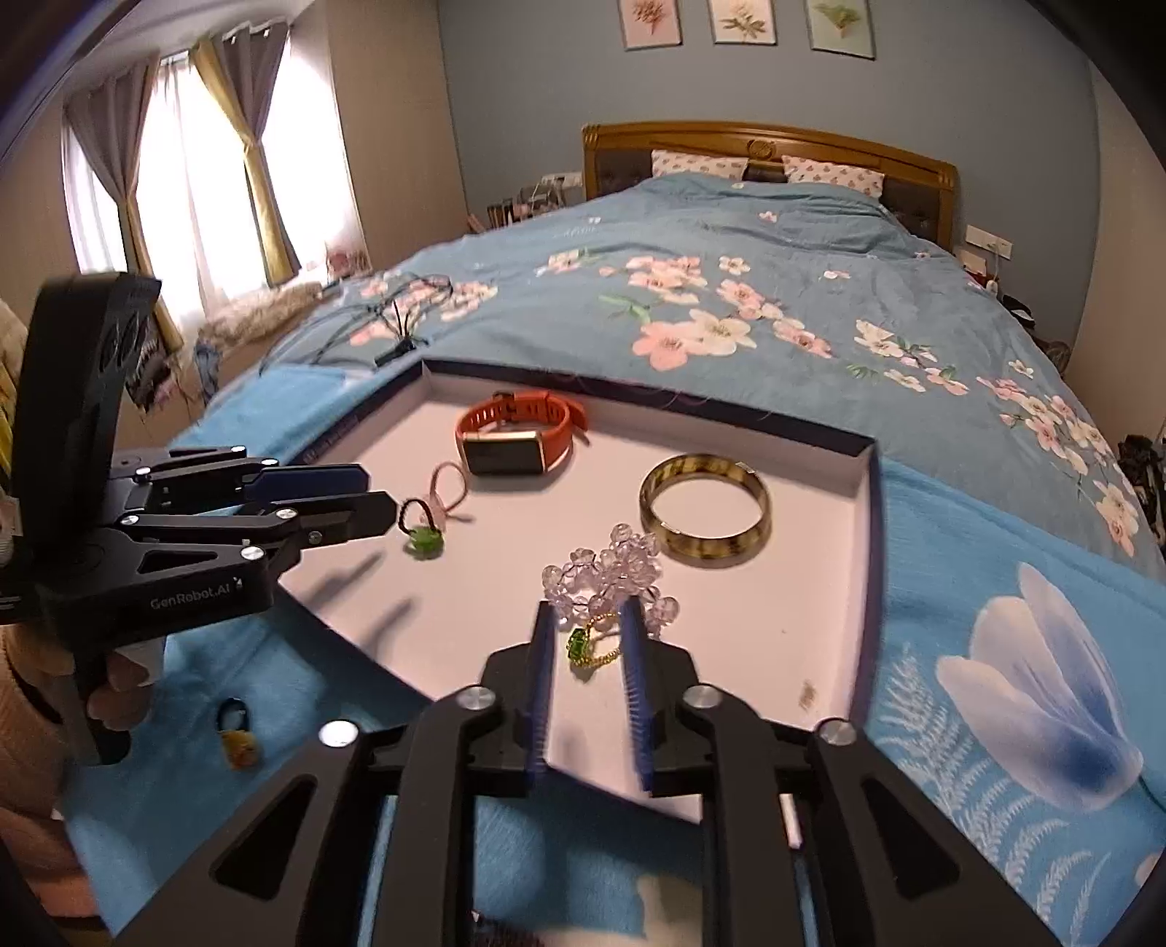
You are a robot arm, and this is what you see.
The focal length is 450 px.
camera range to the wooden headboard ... 170 cm
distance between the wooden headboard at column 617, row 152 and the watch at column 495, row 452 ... 227 cm
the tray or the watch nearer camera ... The tray
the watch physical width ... 6 cm
